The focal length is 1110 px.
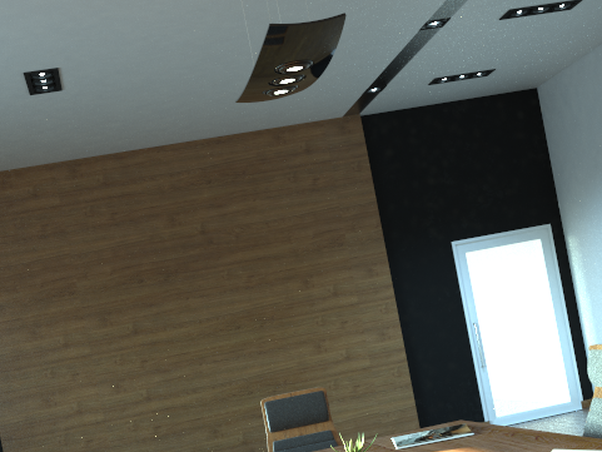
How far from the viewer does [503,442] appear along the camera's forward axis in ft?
15.9

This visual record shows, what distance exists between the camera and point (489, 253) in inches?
497

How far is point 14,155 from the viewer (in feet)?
36.5

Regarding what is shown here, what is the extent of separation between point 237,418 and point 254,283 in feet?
4.83

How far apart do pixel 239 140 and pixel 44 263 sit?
246 cm

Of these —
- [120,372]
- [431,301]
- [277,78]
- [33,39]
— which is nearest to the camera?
[277,78]

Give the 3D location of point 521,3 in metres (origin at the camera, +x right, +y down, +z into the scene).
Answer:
(1.76, -1.76, 9.14)

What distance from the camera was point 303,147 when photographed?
40.4 feet

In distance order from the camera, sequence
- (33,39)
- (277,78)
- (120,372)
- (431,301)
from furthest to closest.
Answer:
(431,301)
(120,372)
(33,39)
(277,78)

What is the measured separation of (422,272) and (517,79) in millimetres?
2306

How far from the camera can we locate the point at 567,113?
12253 mm

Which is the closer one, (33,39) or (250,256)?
(33,39)

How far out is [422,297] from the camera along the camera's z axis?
12408 mm

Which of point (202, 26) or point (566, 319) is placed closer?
point (202, 26)

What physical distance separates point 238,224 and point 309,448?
19.3ft

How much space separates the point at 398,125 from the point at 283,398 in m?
6.62

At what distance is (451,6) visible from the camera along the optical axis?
8870mm

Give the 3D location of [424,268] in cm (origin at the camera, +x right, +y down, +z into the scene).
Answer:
(139, 48, 1245)

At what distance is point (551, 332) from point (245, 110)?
173 inches

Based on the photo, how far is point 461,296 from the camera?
12478 mm

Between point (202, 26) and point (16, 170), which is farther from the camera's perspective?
point (16, 170)

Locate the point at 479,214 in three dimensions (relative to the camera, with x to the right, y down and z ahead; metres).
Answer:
(2.03, -0.12, 12.64)

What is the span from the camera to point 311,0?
799 cm
